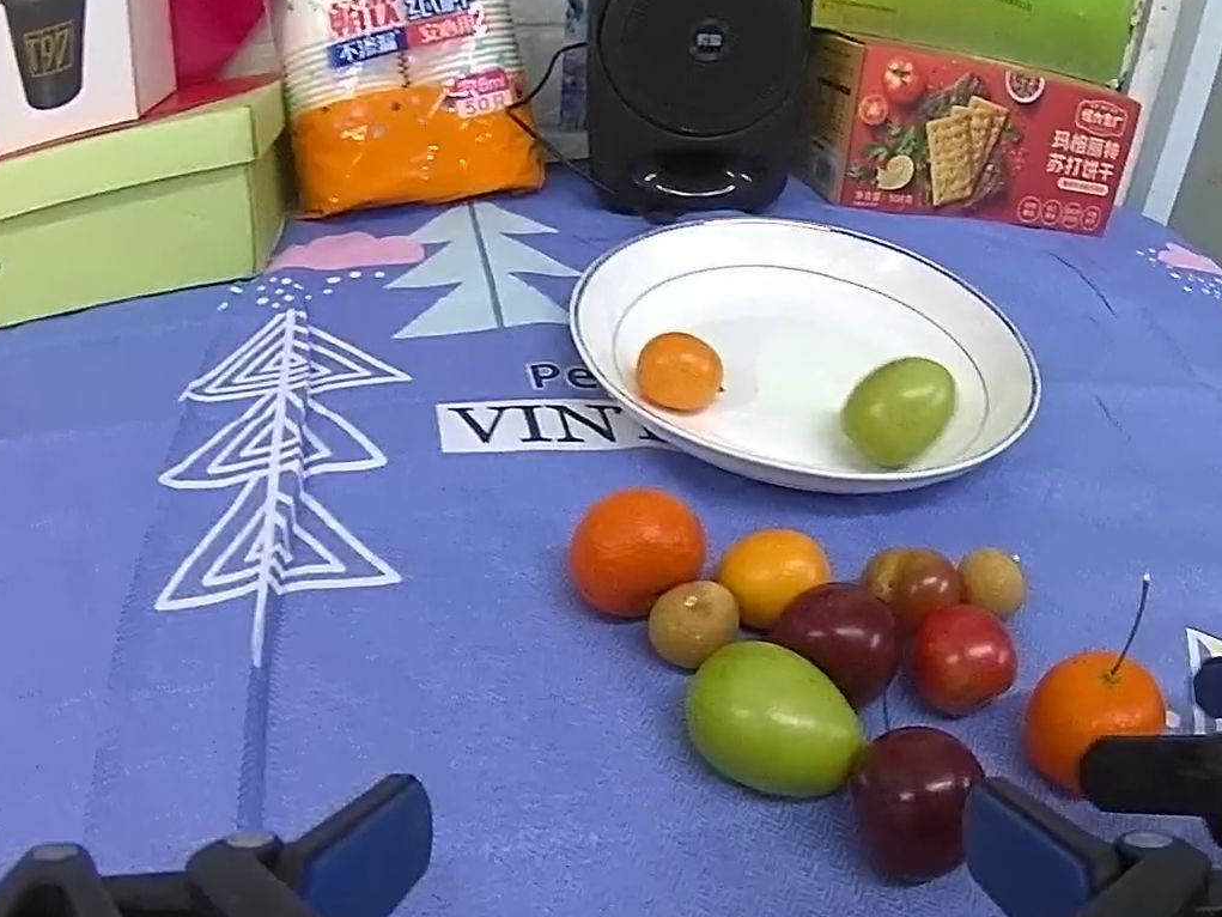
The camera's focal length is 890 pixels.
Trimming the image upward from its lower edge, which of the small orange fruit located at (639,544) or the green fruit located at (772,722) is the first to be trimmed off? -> the green fruit
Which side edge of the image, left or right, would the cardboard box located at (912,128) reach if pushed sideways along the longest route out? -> left
